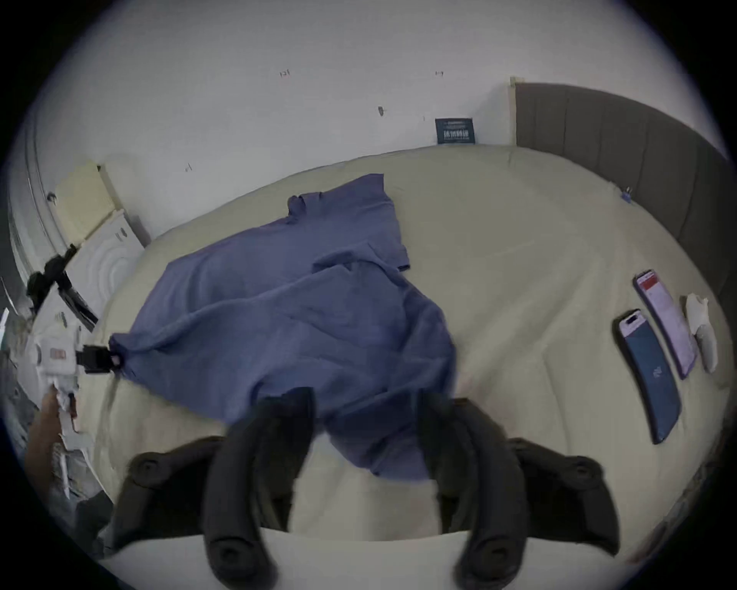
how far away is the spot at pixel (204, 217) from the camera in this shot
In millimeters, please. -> 797 mm
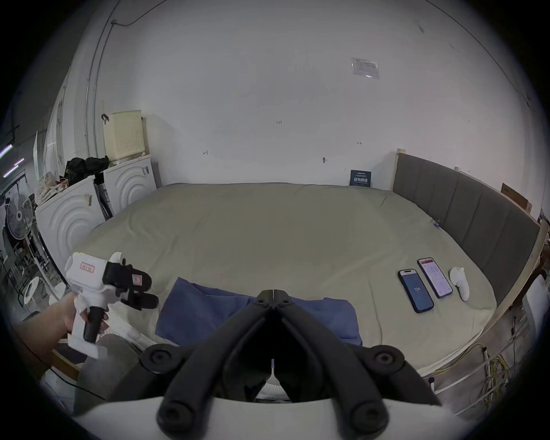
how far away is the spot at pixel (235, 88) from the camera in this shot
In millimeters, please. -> 961 mm
